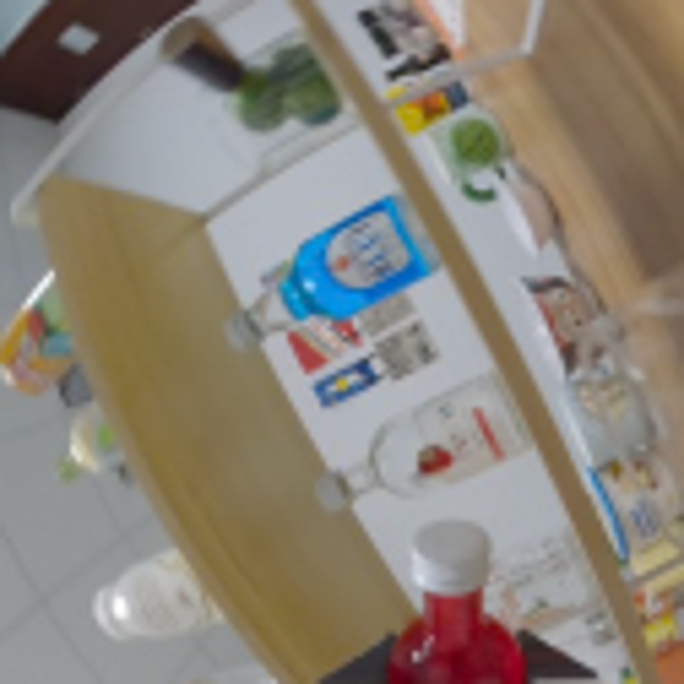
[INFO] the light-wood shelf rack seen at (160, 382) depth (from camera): 247 millimetres
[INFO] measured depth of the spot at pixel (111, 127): 2401 millimetres
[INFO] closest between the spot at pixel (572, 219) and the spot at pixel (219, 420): The spot at pixel (219, 420)
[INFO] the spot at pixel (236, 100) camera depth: 182 millimetres
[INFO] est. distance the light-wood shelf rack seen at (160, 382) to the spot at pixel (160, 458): 47 millimetres
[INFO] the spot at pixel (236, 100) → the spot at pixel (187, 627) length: 275 millimetres
